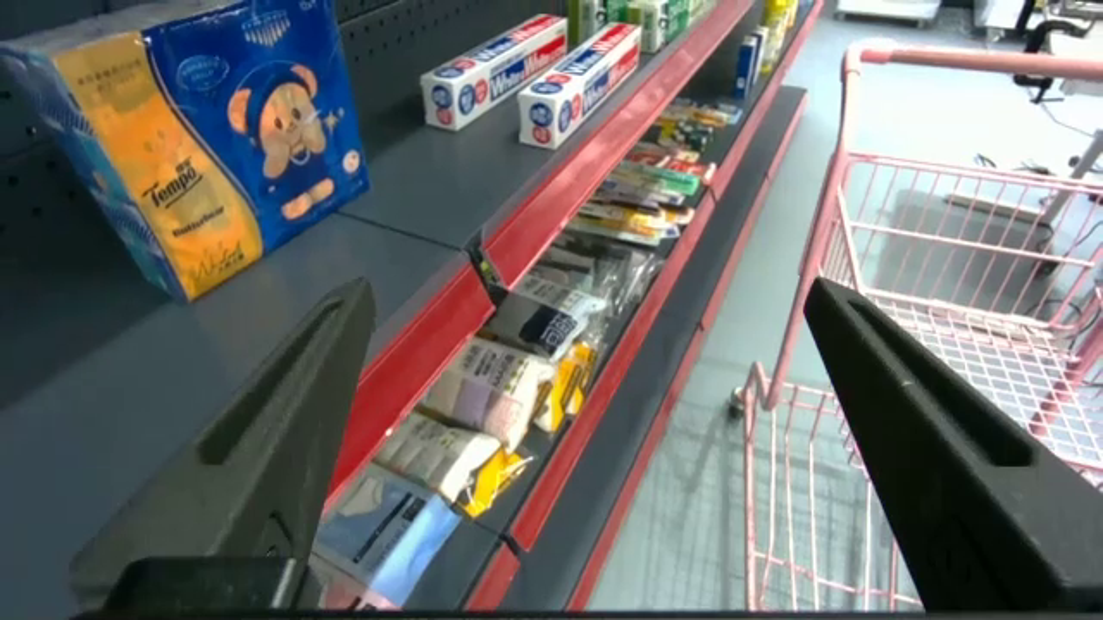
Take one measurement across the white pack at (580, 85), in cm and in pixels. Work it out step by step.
Real span ≈ 5.1 cm
Edges: (559, 63), (599, 104)
Span in the image = √((599 − 559)² + (104 − 63)²) = 57 px
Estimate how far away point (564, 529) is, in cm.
104.9
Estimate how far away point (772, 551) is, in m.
1.13
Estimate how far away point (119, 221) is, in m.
0.33
